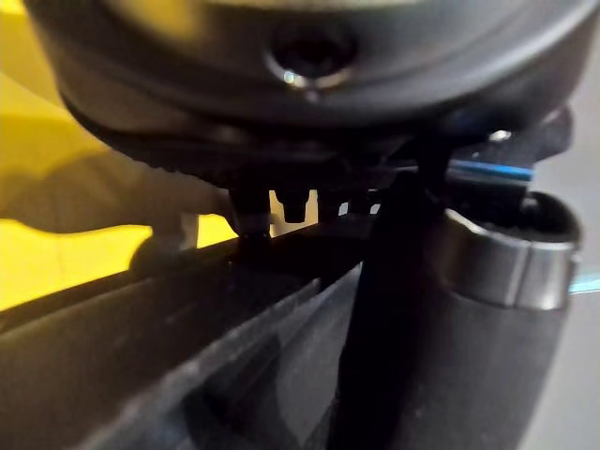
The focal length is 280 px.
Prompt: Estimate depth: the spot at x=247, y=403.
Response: 2.7 inches

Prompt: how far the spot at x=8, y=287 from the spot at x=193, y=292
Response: 2.2 inches

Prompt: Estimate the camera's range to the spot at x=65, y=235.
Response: 3.5 inches

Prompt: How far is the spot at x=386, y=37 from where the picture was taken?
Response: 1.5 inches

